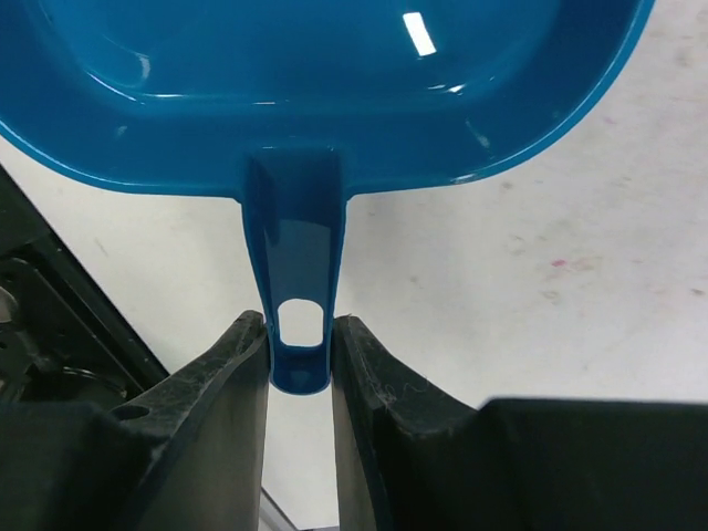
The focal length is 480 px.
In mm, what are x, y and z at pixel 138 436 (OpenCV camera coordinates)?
(-19, 15, 40)

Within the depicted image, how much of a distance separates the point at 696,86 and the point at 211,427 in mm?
202

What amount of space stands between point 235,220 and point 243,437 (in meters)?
0.132

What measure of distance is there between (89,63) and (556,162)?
0.555 ft

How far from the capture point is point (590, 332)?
0.264 metres

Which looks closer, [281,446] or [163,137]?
[163,137]

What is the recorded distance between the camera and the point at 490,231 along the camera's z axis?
21.8cm

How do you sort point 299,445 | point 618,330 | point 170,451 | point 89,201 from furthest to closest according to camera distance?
point 299,445
point 618,330
point 89,201
point 170,451

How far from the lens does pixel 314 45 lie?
10.7cm

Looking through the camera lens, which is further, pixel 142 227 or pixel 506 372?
pixel 506 372

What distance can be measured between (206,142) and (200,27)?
2.7 cm

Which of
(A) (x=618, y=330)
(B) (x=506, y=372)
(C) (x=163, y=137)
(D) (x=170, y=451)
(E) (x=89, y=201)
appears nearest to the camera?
(D) (x=170, y=451)

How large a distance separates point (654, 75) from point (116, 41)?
0.176 m

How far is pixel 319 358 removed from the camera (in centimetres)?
9.9

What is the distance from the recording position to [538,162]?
19.7cm

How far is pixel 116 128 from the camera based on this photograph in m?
0.102

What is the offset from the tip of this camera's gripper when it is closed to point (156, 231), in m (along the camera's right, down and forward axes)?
(-0.072, -0.033, 0.061)

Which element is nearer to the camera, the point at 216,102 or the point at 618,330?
the point at 216,102

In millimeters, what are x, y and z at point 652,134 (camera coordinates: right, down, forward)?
(113, -50, 192)

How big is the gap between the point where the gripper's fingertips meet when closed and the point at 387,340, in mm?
120

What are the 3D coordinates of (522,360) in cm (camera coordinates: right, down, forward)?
(9.3, 5.3, 27.6)

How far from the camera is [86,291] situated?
23.1 cm

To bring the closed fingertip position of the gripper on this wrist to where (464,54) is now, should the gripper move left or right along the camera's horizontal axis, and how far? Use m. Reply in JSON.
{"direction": "right", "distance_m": 0.041}

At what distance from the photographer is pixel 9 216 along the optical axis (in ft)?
0.656

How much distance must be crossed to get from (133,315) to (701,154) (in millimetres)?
264

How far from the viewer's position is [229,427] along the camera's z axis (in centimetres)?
7.7

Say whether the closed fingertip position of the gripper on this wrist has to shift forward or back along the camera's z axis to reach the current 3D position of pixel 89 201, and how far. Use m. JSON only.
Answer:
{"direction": "forward", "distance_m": 0.049}
